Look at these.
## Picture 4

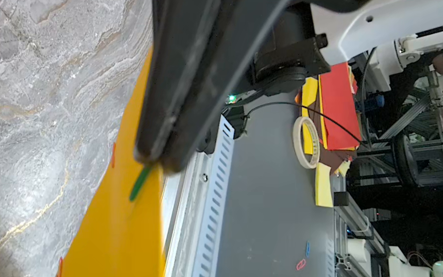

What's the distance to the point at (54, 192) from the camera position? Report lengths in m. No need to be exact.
roughly 0.24 metres
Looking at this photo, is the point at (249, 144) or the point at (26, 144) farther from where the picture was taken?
the point at (249, 144)
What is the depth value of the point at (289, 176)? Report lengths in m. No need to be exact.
roughly 0.64 metres
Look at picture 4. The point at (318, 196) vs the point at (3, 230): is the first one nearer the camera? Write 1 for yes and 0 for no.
0
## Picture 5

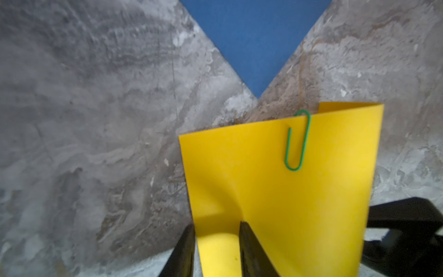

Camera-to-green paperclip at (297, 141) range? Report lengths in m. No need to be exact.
roughly 0.09 metres
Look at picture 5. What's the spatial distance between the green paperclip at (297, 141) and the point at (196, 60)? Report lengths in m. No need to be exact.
roughly 0.07 metres
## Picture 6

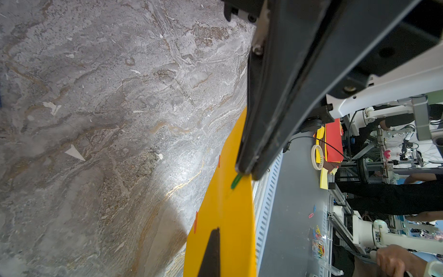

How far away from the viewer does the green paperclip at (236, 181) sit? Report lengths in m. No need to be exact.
roughly 0.09 metres
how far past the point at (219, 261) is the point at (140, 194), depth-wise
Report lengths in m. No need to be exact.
roughly 0.14 metres
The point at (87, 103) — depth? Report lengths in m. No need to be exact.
roughly 0.19 metres
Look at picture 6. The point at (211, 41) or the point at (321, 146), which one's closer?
the point at (211, 41)
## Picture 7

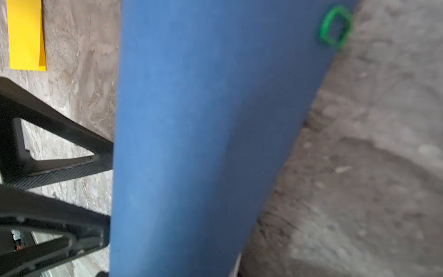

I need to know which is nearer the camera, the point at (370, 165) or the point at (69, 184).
the point at (370, 165)
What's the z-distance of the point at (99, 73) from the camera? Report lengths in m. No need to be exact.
roughly 0.14 metres
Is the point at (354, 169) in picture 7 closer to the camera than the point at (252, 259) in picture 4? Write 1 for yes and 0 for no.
1
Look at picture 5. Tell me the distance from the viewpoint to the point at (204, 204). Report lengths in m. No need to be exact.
roughly 0.09 metres
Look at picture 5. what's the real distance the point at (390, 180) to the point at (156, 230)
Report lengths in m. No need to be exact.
roughly 0.25 metres
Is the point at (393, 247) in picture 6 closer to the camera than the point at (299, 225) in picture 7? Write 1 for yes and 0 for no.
0
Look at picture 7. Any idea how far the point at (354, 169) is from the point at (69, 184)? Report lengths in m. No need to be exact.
roughly 0.22 metres
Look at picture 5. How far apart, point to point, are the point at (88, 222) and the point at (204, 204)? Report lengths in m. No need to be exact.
roughly 0.06 metres
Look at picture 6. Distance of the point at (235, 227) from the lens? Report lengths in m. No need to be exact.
roughly 0.07 metres
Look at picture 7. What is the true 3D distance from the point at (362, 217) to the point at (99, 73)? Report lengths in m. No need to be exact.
roughly 0.15 metres
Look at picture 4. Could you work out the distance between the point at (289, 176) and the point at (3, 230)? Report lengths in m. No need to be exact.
roughly 0.50 metres
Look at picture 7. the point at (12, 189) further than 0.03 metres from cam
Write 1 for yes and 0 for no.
1
